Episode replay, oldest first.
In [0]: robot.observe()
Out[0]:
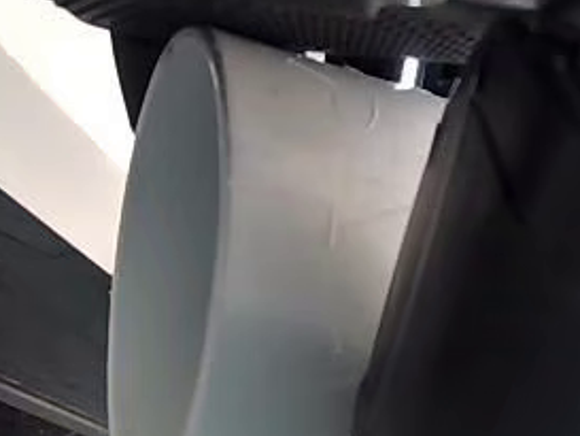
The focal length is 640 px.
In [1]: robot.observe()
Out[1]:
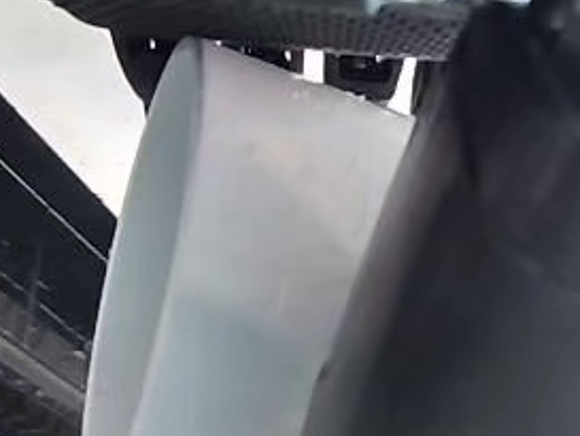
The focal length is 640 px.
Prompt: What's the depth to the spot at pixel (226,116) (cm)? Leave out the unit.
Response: 9.1

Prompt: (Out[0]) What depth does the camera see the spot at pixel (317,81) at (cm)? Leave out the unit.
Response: 9.4

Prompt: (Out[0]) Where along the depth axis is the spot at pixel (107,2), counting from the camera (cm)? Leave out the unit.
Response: 8.7

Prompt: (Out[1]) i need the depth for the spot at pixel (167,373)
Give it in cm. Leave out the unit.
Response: 9.1

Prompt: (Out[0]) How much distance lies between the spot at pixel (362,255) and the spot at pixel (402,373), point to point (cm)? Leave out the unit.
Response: 2.3

